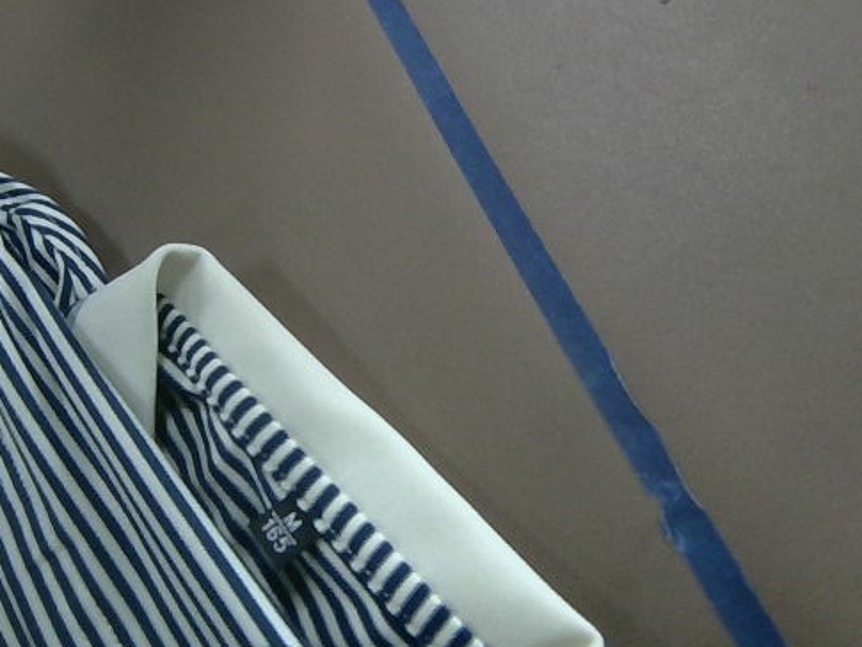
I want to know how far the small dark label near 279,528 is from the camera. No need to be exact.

8 inches.

